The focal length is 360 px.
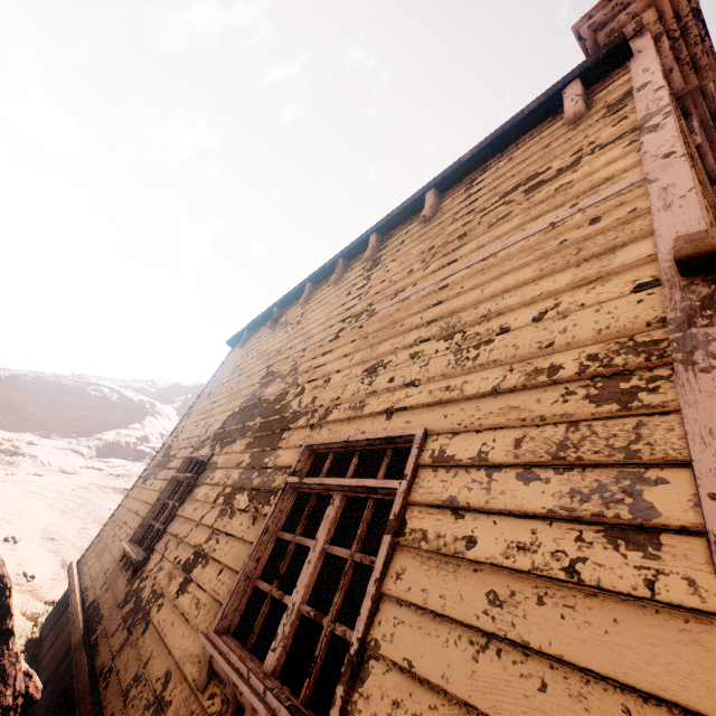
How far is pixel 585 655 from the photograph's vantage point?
3.42 ft

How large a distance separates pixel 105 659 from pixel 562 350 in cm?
485

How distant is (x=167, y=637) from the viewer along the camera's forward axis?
2.85 meters

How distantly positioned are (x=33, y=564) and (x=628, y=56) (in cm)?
1539

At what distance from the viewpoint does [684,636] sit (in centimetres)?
94

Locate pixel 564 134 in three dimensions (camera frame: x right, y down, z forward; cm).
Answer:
(193, -209, 335)

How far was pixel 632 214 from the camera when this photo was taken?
2021mm

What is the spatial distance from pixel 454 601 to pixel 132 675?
3103 mm

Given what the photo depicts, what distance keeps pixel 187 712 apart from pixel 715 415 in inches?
121

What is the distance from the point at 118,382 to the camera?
46375 millimetres

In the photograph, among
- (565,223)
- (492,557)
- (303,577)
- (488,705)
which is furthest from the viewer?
(565,223)

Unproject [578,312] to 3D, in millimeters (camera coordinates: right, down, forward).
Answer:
(1147, -235, 1858)

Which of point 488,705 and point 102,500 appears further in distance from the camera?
point 102,500

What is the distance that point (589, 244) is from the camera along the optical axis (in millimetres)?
2148

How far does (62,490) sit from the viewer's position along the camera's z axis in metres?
15.4

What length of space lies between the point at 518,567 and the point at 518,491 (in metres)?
0.29

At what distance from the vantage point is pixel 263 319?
8.96 meters

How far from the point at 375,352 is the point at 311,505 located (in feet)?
4.66

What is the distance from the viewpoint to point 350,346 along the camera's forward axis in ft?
12.9

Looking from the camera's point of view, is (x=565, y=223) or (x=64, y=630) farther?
(x=64, y=630)

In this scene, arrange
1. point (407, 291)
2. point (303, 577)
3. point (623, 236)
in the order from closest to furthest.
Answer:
1. point (623, 236)
2. point (303, 577)
3. point (407, 291)

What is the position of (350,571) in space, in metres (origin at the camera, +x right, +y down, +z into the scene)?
(-0.04, 1.19, 1.99)

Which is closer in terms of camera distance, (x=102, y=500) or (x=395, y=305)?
(x=395, y=305)
